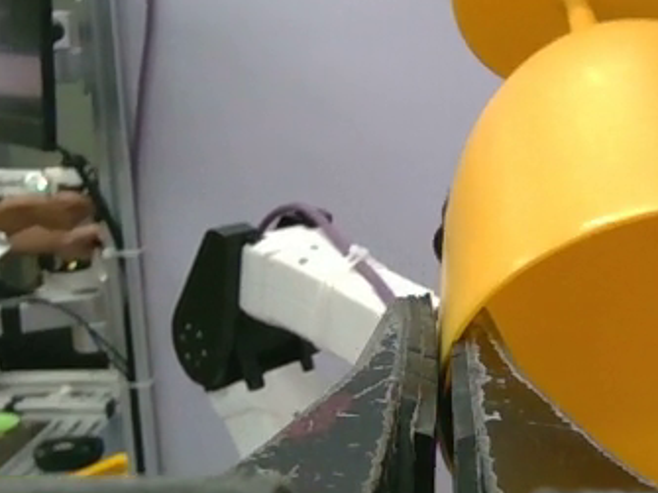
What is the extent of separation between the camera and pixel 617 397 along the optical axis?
0.513 feet

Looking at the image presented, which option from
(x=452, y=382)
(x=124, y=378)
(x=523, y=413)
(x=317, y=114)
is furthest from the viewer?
(x=124, y=378)

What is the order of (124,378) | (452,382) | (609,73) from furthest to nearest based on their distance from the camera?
(124,378) → (609,73) → (452,382)

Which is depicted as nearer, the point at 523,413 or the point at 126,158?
the point at 523,413

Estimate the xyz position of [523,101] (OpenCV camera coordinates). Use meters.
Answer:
(0.035, -0.026, 0.147)

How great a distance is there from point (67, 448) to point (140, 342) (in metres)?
0.41

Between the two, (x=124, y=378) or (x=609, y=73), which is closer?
(x=609, y=73)

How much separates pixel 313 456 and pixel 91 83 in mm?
827

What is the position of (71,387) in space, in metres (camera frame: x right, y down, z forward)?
(-0.398, 0.221, 1.436)

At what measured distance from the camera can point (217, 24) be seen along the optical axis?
2.772 feet

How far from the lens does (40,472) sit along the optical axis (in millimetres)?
1212

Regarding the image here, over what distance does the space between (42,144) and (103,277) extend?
21.9 centimetres

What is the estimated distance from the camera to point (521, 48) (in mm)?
252

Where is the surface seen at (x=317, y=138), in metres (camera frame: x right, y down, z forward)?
(-0.009, -0.108, 0.854)

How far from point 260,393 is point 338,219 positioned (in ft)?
0.96

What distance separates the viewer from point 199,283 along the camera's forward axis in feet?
1.99

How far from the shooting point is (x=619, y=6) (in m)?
0.24

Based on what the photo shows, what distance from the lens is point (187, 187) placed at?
888mm

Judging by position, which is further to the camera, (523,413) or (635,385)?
(635,385)

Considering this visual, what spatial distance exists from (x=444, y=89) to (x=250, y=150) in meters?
0.20

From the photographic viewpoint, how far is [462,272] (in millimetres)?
126

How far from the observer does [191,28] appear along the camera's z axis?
2.789ft
